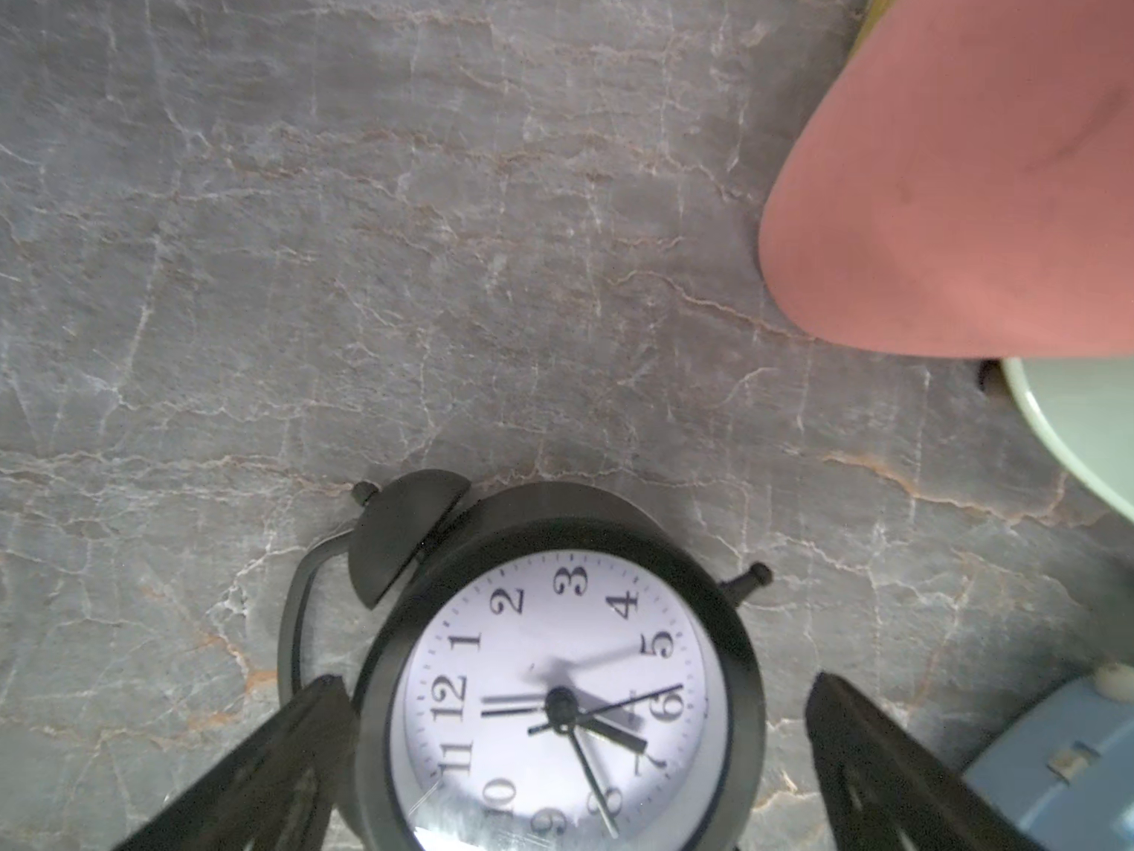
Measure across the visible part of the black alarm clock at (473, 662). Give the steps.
Real span ≈ 12.1 cm
Edges: (279, 656), (759, 672)
Span in the image = √((759 - 279)² + (672 - 656)²) = 480 px
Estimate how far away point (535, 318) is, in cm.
14.0
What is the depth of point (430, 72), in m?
0.137
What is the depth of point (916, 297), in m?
0.091
